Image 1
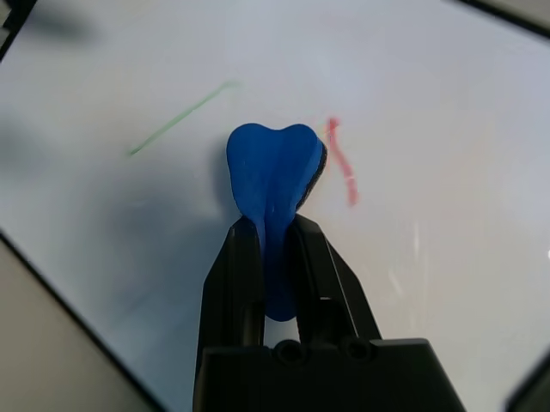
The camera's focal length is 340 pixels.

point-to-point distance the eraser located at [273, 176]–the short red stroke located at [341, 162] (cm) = 5.8
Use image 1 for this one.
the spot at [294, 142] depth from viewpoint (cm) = 13.4
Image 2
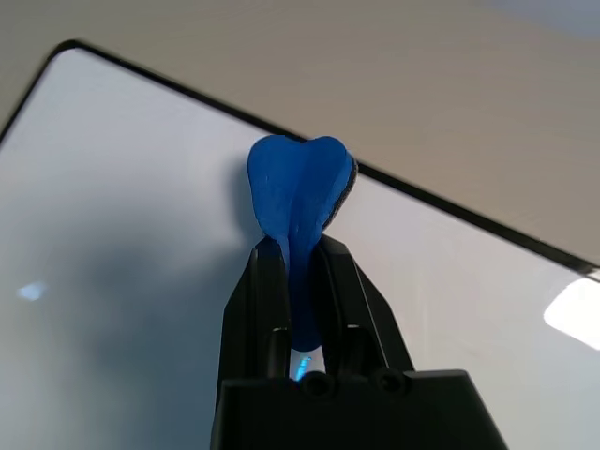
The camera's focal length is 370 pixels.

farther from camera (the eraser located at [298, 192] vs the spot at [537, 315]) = spot at [537, 315]
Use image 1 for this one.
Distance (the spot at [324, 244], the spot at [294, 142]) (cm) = 4.6
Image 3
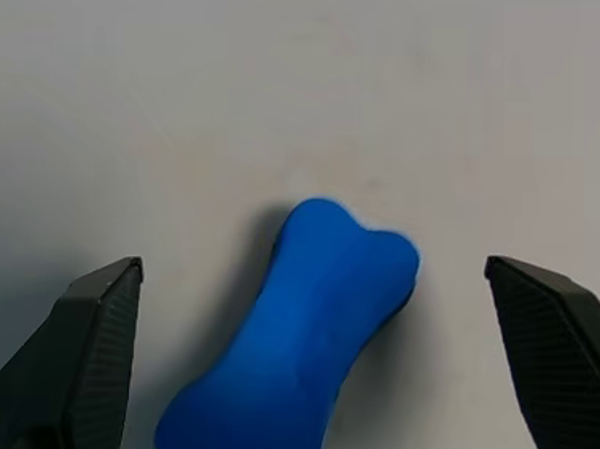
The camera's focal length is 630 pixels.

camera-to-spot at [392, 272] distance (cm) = 15.9
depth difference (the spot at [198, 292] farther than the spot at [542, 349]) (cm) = 6.1
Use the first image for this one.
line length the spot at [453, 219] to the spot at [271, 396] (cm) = 13.5
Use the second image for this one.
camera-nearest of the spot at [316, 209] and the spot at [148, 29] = spot at [316, 209]
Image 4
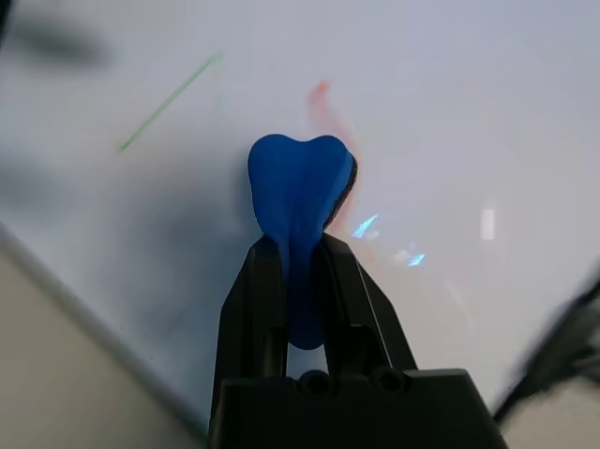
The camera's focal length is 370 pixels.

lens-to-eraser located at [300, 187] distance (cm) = 12.6
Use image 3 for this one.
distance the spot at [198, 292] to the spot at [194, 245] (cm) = 1.3
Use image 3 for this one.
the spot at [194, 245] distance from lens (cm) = 17.2
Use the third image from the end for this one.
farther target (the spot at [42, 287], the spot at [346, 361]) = spot at [42, 287]
